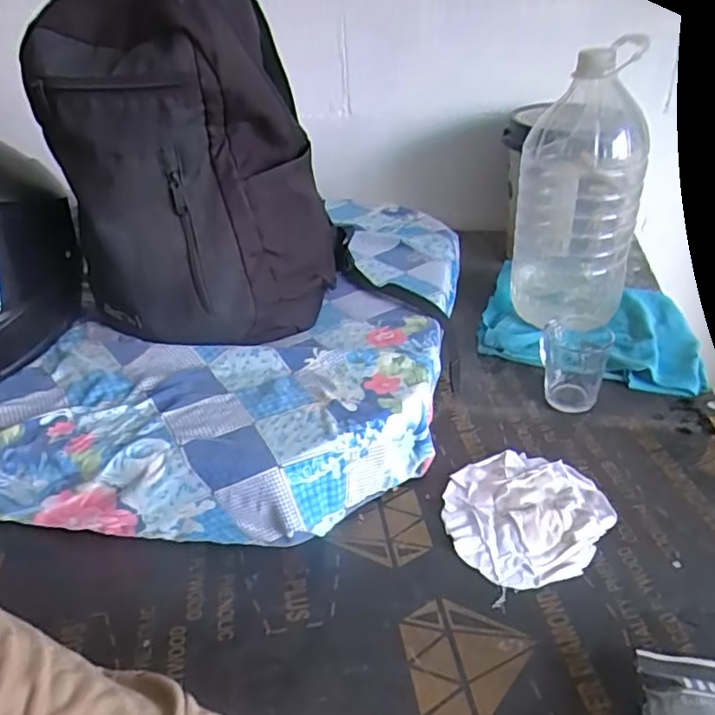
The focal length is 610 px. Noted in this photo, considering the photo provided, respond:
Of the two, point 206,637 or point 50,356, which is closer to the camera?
point 206,637

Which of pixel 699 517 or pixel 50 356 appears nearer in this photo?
pixel 699 517

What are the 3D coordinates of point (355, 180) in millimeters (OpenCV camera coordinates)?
(-4, -448, 1546)

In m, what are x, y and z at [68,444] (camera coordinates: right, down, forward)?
(-0.296, 0.089, 0.625)

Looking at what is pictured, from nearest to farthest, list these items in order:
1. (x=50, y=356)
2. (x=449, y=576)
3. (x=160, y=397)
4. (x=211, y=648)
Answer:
(x=211, y=648), (x=449, y=576), (x=160, y=397), (x=50, y=356)

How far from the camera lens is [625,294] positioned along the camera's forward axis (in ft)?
3.27

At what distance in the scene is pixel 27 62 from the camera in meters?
0.66

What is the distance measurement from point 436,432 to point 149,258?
0.41 m

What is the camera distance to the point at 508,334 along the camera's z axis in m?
0.93

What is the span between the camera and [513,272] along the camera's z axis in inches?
38.66

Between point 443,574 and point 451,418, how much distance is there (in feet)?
0.80

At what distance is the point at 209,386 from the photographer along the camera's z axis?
0.70 metres

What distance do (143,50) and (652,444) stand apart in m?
0.73

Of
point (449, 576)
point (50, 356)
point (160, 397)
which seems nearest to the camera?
point (449, 576)

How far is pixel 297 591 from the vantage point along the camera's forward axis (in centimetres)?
59.7

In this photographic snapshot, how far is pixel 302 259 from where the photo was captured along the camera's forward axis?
757 mm

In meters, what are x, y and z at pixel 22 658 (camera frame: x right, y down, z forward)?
(-0.166, 0.149, 0.303)

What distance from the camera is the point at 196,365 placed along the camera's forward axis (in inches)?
28.99

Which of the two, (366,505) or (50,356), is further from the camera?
(50,356)

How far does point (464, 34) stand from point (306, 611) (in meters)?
1.16

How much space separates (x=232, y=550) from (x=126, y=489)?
12.5 cm

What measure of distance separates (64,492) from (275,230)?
36.8 centimetres

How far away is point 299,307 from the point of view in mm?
779
